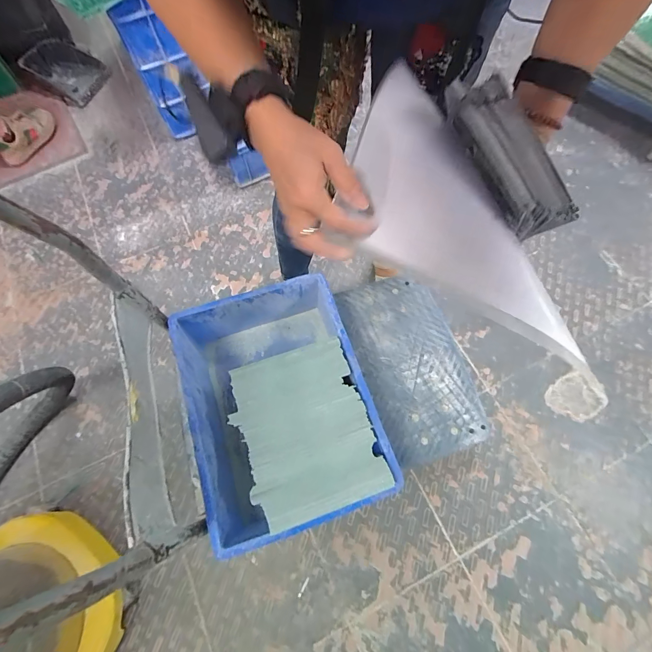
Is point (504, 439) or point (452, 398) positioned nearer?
point (452, 398)

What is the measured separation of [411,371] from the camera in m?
0.843

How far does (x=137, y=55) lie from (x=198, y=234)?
58.1cm

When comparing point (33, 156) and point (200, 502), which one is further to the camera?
point (33, 156)

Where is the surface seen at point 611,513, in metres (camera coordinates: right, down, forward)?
(0.724, 0.476, 0.842)

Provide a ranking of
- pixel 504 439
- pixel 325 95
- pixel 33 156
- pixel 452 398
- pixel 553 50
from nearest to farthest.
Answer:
pixel 553 50
pixel 325 95
pixel 452 398
pixel 504 439
pixel 33 156

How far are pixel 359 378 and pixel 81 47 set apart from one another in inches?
79.12

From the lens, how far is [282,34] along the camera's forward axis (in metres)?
0.432

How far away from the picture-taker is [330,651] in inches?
30.48

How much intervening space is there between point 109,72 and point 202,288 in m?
1.272

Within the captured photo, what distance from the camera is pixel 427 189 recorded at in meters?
0.320

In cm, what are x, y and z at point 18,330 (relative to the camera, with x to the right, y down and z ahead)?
(-101.4, 1.4, 109.5)

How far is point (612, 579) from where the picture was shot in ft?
2.658

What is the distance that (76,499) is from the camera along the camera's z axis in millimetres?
901

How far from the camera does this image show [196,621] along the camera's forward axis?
0.804 m

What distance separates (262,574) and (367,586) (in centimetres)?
26.2

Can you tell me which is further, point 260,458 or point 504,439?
point 504,439

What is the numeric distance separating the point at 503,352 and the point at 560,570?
21.97 inches

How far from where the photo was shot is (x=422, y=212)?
0.317 metres

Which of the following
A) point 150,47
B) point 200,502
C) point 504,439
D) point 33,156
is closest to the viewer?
point 200,502

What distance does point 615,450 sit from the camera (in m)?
0.902

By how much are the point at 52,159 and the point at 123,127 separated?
0.308m

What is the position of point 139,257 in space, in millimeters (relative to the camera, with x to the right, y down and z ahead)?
(-651, -240, 1160)
